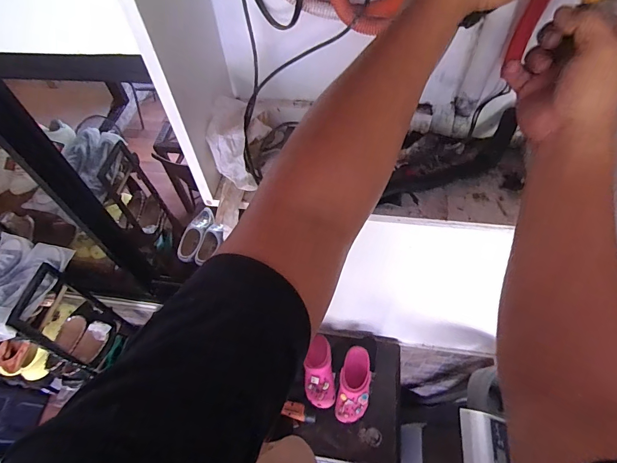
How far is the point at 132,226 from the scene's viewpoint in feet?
5.231

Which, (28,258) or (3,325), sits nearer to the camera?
(3,325)

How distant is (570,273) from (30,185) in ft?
4.978

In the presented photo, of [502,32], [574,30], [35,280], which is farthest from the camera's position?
[35,280]

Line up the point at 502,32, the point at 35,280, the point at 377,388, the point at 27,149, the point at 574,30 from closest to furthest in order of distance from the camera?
1. the point at 574,30
2. the point at 502,32
3. the point at 27,149
4. the point at 35,280
5. the point at 377,388

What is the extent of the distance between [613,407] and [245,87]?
606 millimetres

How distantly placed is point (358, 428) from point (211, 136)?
3.890ft

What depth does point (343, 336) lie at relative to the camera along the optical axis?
4.835 ft

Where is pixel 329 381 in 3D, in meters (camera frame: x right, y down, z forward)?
(0.073, 0.536, 1.290)

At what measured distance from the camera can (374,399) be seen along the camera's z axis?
4.367 ft

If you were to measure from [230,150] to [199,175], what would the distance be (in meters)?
0.060

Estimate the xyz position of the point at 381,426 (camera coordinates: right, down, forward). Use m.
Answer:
(0.256, 0.695, 1.299)

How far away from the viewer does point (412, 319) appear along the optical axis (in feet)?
4.603

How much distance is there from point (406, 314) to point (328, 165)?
1.219 meters

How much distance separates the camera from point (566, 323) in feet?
0.990

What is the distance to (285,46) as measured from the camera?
54.2 cm

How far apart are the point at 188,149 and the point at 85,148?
110.7 centimetres

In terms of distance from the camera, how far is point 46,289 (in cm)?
109.5

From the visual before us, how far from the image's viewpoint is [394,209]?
54.2 cm

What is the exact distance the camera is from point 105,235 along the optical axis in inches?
60.58

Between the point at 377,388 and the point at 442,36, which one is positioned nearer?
the point at 442,36

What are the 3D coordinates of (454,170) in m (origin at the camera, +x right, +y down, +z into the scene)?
(0.229, -0.095, 0.580)

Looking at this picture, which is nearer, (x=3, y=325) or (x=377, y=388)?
(x=3, y=325)
